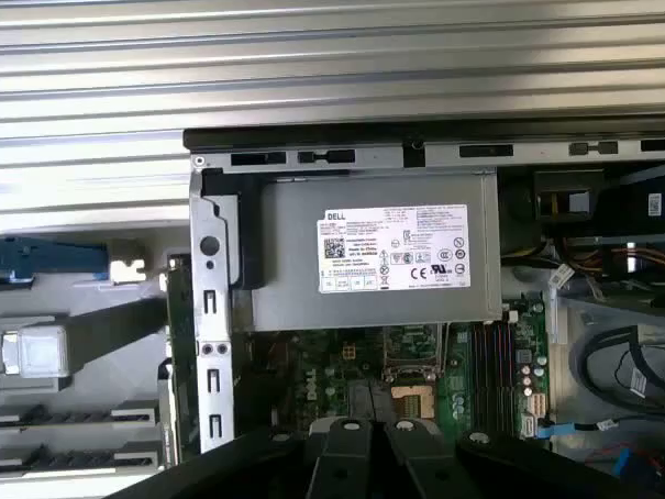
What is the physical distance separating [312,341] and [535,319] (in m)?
0.191

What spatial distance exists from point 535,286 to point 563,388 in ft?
0.314

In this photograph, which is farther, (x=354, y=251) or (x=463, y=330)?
(x=463, y=330)

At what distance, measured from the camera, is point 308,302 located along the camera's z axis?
222 mm

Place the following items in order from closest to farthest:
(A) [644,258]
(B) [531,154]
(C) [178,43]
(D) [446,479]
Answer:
(D) [446,479] < (B) [531,154] < (A) [644,258] < (C) [178,43]

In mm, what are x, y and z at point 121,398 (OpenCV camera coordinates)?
(-181, 128, 370)

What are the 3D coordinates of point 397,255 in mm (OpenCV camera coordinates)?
(33, 3, 223)

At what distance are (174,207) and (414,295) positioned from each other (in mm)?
247

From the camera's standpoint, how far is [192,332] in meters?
0.327

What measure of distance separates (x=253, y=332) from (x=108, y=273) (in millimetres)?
177

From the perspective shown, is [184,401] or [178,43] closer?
[184,401]

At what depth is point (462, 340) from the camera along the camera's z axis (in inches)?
14.36

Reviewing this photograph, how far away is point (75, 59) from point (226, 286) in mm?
308

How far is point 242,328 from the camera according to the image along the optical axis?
0.716ft

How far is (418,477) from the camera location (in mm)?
82

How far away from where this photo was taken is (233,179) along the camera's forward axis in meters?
0.212

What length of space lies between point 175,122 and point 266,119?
0.080 metres

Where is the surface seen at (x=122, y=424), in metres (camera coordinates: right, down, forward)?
(-0.172, 0.144, 0.353)

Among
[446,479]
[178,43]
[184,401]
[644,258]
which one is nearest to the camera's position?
[446,479]

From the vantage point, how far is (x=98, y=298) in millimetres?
371

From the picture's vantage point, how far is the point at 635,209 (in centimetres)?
25.1

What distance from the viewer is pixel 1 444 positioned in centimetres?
36.8

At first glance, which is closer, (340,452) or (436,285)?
(340,452)
